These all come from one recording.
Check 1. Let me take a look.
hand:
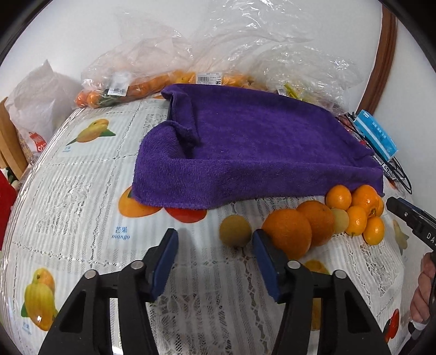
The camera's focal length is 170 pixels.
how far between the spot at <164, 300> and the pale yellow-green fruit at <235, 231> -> 7.2 cm
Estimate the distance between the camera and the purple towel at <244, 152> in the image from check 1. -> 19.1 cm
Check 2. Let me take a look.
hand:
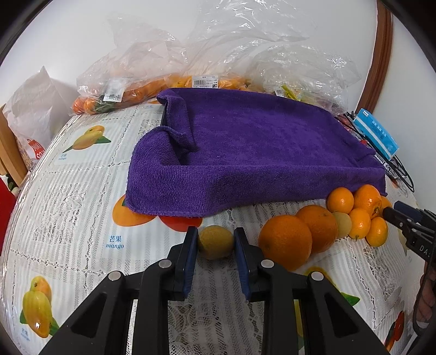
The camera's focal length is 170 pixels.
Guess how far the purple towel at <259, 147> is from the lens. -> 20.2 cm
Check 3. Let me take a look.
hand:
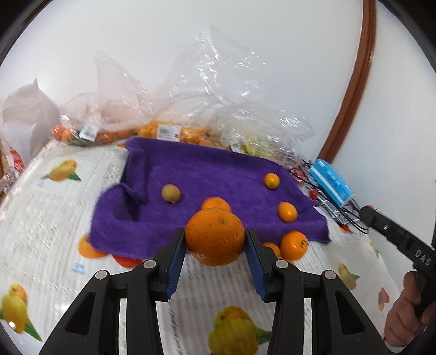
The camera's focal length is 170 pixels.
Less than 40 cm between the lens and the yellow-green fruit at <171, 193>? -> yes
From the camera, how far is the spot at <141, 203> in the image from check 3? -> 20.9 cm
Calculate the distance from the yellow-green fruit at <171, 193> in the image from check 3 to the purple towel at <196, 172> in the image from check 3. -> 10.3 cm
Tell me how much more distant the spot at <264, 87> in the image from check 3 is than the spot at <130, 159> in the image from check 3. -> 9.0 cm
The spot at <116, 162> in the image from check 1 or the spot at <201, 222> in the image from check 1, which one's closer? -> the spot at <201, 222> in the image from check 1
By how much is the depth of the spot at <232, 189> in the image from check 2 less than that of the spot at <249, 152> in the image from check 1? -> 6.2 cm
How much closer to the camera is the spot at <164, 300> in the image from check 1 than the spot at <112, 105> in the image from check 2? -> 14.2 cm
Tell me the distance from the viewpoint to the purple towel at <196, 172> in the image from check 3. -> 31.4 cm
